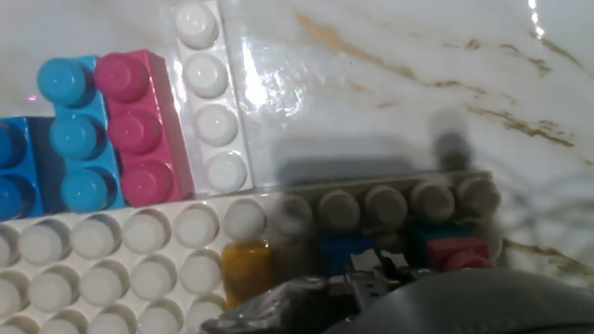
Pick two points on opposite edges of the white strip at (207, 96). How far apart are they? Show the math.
Actual size: about 3.2 cm
Edges: (187, 101), (234, 91)
Apparent size = sqrt((234 - 187)^2 + (101 - 91)^2) = 48 px
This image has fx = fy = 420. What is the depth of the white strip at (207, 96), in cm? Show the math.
Depth = focal length * actual size / apparent size = 420 * 3.2 / 48 = 28.0 cm
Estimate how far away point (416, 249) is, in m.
0.277
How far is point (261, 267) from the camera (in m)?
0.273
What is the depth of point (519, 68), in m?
0.312
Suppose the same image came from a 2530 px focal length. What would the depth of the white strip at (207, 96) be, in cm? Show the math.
Depth = focal length * actual size / apparent size = 2530 * 3.2 / 48 = 168.7 cm
